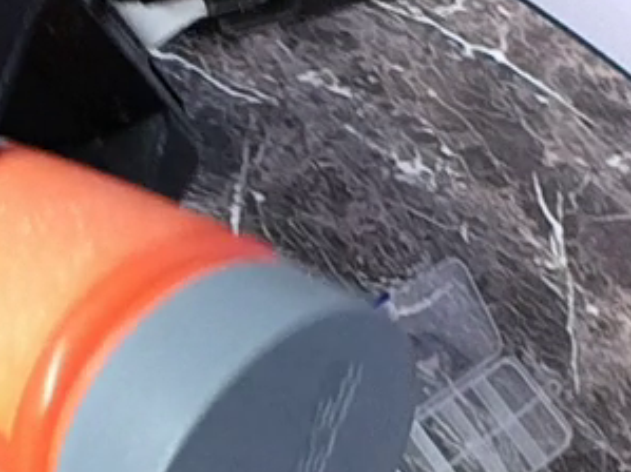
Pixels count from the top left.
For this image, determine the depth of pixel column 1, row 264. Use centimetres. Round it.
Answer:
9 centimetres
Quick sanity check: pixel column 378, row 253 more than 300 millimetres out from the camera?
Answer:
yes
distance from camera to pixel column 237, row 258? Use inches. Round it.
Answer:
3 inches
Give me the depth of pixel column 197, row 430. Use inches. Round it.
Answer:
3 inches
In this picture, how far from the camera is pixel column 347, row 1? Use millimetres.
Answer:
162 millimetres
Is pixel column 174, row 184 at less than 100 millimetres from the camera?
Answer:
no
